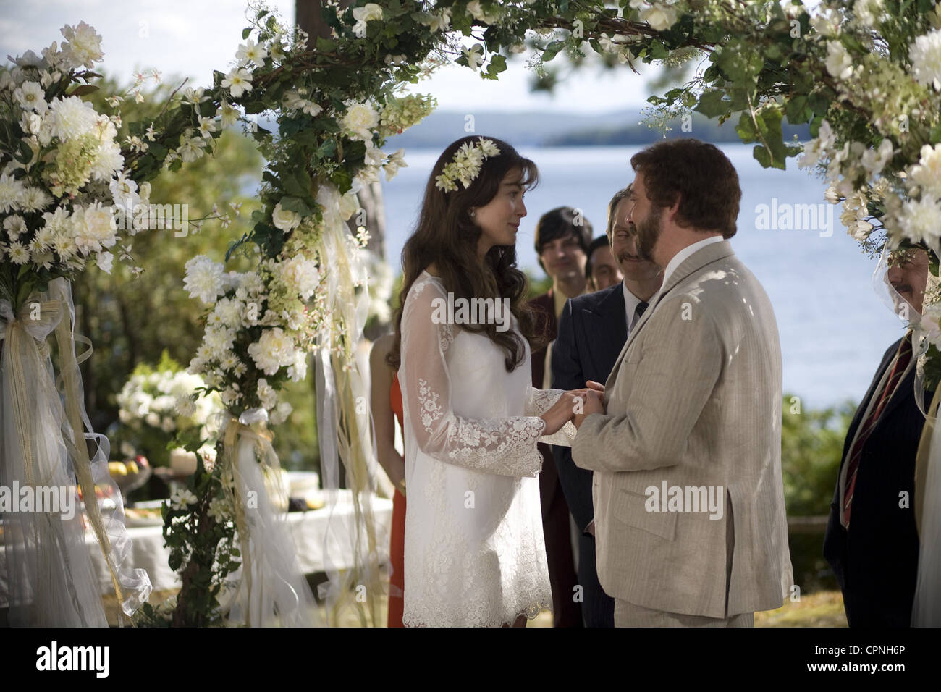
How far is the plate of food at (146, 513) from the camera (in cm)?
490.6
